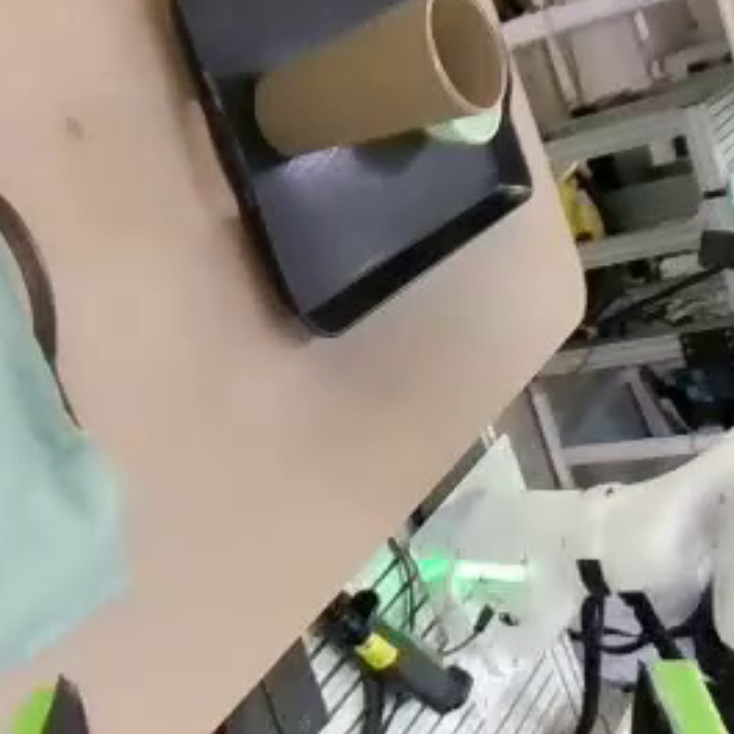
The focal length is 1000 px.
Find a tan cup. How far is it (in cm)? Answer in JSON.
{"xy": [419, 65], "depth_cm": 57.8}
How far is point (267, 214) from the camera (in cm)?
67.8
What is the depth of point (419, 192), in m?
0.836
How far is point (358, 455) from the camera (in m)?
0.736
